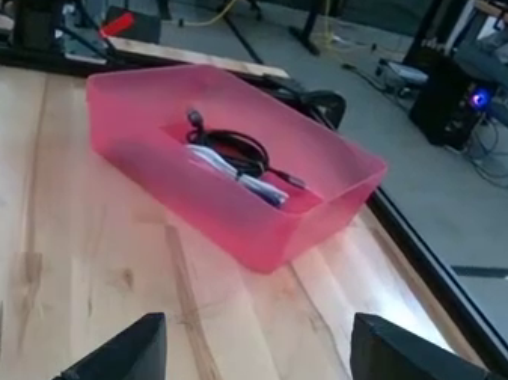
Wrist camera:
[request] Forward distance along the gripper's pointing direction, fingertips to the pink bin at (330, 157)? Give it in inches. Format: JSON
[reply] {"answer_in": 16.4}
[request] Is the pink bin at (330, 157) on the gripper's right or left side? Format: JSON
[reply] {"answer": "right"}
